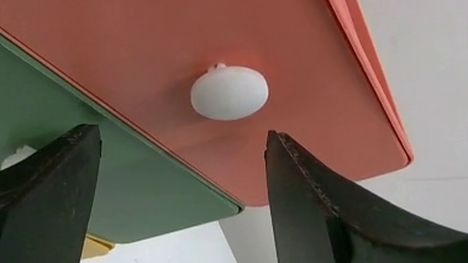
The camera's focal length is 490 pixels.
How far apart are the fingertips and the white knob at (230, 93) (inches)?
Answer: about 1.0 inches
